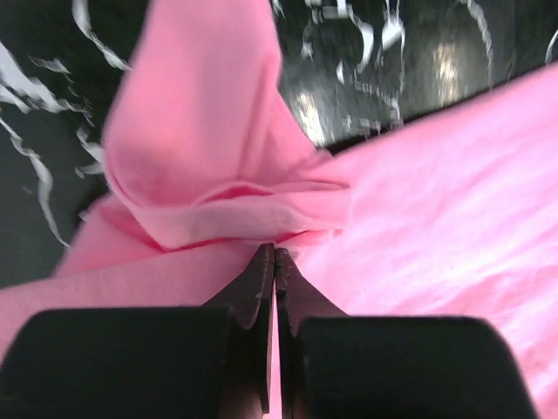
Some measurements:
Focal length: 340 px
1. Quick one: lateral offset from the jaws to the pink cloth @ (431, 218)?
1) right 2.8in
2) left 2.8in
1
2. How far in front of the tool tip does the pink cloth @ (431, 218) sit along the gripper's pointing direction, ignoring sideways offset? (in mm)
17mm.
